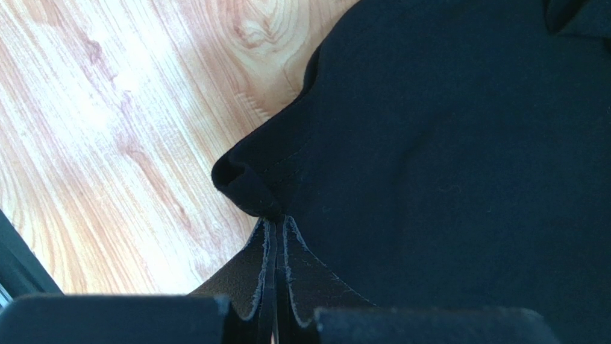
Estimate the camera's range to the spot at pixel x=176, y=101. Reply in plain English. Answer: Its depth is about 8.4 in.
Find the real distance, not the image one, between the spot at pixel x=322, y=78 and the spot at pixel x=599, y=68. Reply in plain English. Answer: 7.7 in or so.
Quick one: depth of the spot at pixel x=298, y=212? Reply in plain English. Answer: About 9.2 in from the camera.
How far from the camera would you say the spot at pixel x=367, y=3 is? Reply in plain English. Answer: The spot at pixel x=367, y=3 sits about 8.8 in away.
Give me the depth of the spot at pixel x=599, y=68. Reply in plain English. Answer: Close to 10.8 in.
